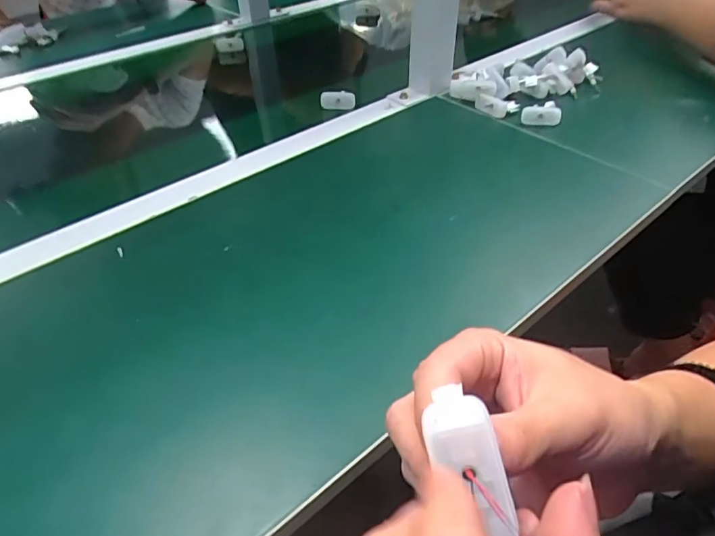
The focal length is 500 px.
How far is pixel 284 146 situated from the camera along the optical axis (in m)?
0.565

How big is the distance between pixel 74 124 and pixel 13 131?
23.5 centimetres

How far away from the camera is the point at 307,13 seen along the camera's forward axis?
0.916m

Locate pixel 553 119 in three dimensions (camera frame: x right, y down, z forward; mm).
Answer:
(219, -167, 556)

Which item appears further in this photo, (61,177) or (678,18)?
(61,177)

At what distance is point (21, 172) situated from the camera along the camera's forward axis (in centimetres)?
109.2

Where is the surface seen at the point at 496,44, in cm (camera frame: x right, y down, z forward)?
(36.1, -58.0, 128.9)

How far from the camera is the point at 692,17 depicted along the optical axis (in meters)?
0.688

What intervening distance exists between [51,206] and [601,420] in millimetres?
1304

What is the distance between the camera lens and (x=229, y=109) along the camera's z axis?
1.295m

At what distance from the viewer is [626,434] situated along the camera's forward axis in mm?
187

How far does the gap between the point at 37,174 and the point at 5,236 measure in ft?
0.632

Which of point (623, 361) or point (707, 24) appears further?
point (623, 361)

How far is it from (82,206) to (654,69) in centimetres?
121.2

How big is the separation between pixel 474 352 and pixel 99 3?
3.984 feet

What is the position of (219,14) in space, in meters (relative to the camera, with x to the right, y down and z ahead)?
(-0.273, -0.503, 0.983)

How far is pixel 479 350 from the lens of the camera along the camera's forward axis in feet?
0.683

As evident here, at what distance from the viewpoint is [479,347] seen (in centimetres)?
20.9

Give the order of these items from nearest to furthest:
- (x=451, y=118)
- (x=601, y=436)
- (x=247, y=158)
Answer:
(x=601, y=436), (x=247, y=158), (x=451, y=118)

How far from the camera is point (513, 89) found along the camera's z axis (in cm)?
60.2

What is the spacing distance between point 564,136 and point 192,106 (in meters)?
0.867

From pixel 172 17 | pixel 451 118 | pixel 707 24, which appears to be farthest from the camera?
pixel 172 17

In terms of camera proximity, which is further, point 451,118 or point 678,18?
point 678,18
